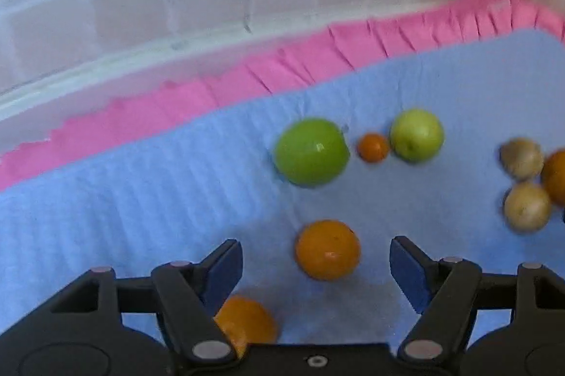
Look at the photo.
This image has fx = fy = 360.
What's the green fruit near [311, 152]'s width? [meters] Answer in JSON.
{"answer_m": 0.052}

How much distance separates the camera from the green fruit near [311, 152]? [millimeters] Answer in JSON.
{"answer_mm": 249}

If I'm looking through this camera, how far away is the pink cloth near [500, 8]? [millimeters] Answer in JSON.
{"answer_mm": 510}

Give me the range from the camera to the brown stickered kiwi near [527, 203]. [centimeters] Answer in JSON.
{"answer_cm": 26.5}

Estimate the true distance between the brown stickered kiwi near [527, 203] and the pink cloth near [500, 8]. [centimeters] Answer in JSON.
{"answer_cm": 39.8}

